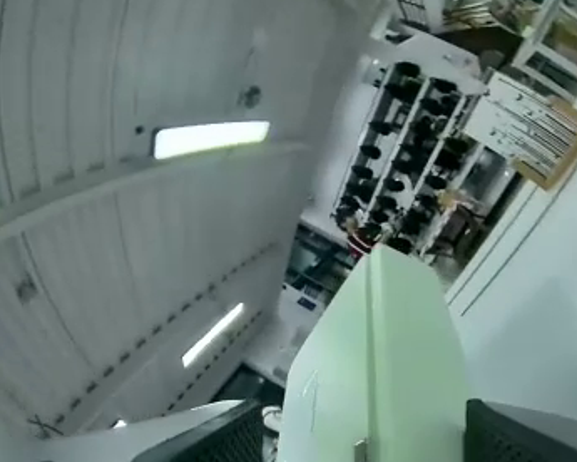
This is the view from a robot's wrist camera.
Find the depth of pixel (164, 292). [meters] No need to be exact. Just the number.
2.8
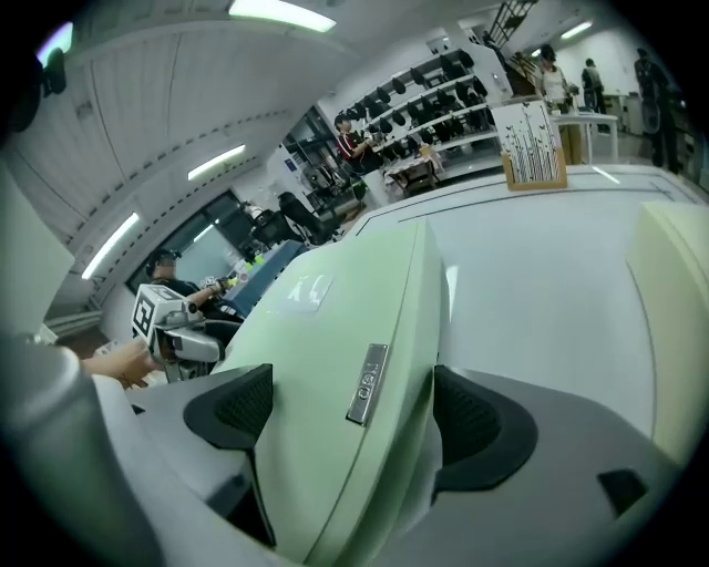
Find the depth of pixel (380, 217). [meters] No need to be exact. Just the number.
0.4
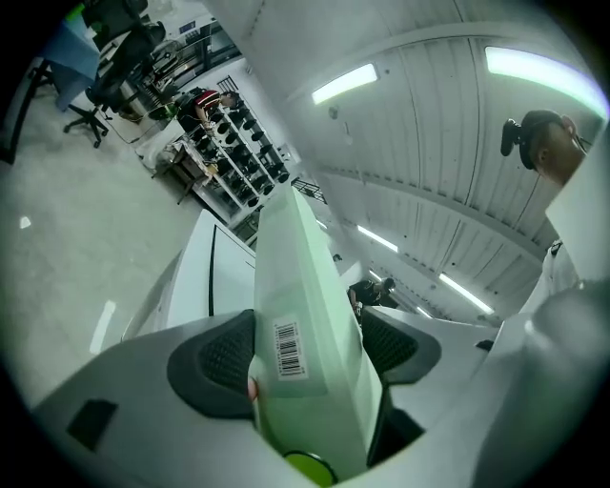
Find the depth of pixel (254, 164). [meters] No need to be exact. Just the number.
2.5
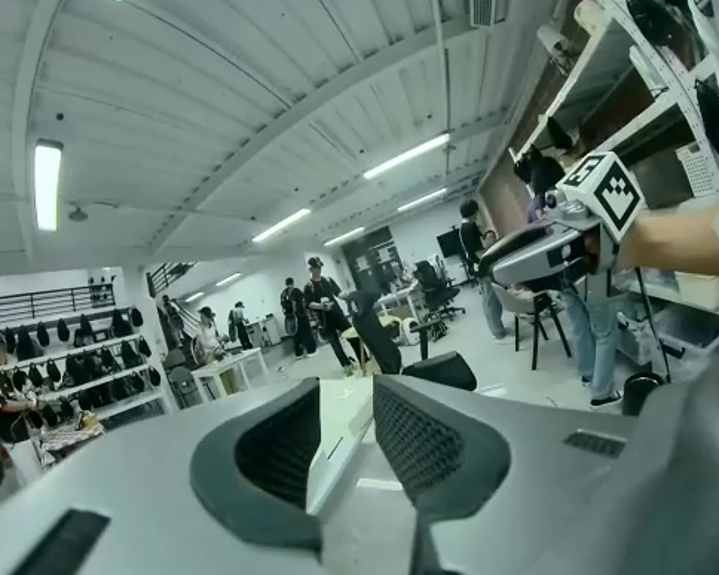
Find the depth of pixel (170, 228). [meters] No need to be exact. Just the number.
2.5
